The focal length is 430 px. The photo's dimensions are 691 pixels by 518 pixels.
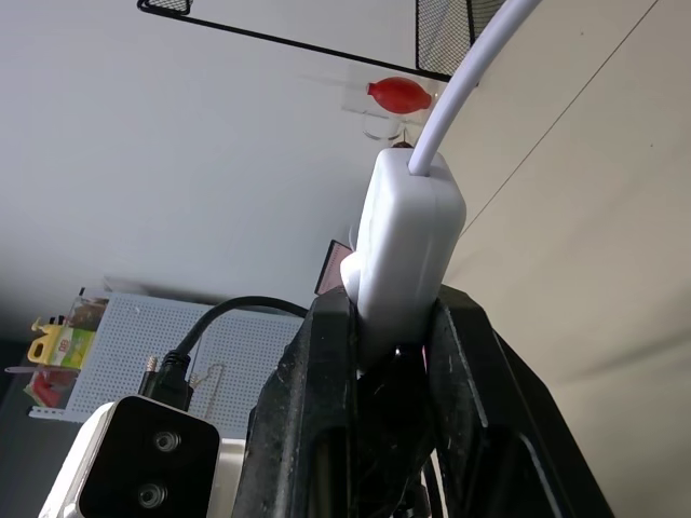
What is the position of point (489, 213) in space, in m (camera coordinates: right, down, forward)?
(0.127, -0.039, 0.362)

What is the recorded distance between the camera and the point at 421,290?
0.075m

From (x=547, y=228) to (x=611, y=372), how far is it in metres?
0.104

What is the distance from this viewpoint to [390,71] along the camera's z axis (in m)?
0.608

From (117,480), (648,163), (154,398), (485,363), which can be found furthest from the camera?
(648,163)

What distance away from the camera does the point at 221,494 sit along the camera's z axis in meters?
0.143

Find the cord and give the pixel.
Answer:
(466,80)

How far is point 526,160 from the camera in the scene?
12.54 inches

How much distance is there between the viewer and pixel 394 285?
0.074m

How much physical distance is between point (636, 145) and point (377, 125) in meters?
0.461

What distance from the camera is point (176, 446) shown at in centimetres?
14.0

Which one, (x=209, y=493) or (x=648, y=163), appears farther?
(x=648, y=163)

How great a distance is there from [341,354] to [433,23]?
49.0cm

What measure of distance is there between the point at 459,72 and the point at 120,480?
0.451 feet

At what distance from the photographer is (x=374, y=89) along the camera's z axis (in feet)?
1.868

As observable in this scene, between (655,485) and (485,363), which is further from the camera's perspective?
(655,485)

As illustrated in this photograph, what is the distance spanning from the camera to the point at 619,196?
0.714 feet

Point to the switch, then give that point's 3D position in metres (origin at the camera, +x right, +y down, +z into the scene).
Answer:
(407, 243), at (0.011, -0.003, 0.070)

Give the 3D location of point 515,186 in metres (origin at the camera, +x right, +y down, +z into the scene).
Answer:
(0.135, -0.056, 0.326)
